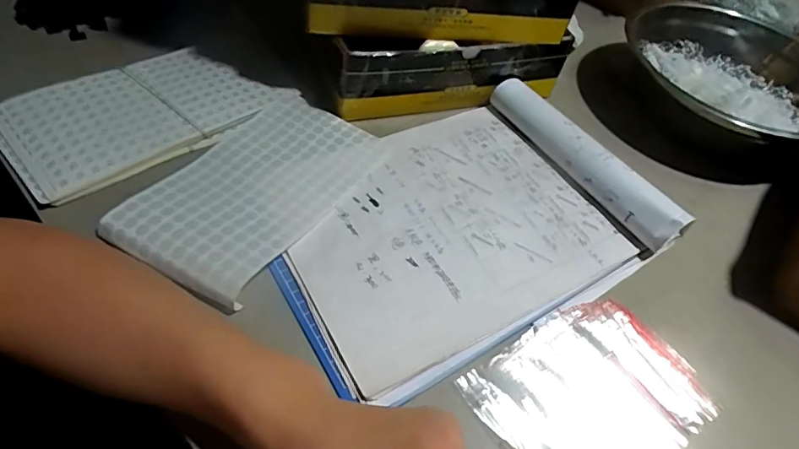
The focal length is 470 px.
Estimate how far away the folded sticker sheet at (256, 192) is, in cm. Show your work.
Edge pixels: (317, 109), (161, 273)
Physical size: about 18.8 cm
Size in the image = sqrt((317 - 161)^2 + (273 - 109)^2) = 226 px
Depth = focal length * physical size / size in the image = 470 * 18.8 / 226 = 39.1 cm
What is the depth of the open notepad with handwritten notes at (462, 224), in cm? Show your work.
Edge pixels: (312, 348), (636, 171)
Physical size: about 30.6 cm
Size in the image = sqrt((636 - 312)^2 + (348 - 171)^2) = 369 px
Depth = focal length * physical size / size in the image = 470 * 30.6 / 369 = 39.0 cm
